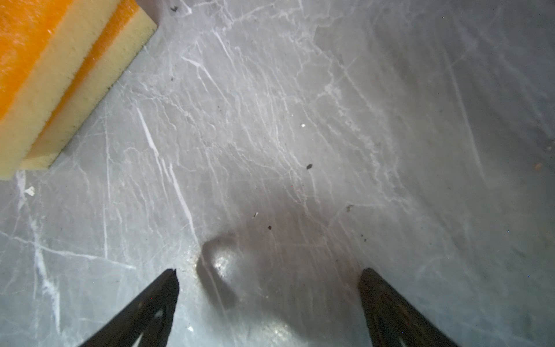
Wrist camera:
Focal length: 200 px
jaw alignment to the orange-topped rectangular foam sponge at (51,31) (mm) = 98 left / 100 up
